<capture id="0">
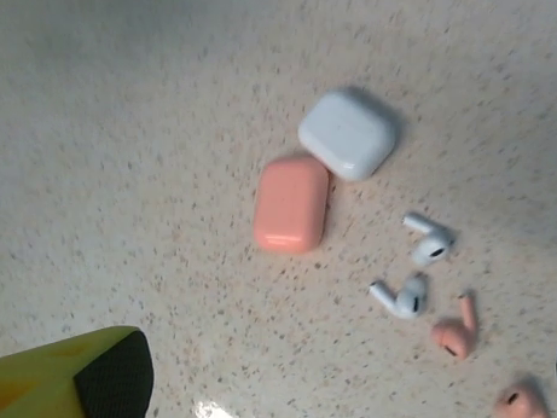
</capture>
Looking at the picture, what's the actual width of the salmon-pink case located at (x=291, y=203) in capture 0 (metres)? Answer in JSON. {"answer_m": 0.044}
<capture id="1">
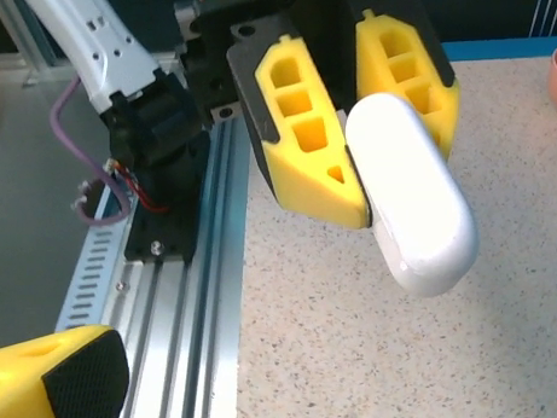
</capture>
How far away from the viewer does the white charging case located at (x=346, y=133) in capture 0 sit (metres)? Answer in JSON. {"answer_m": 0.282}
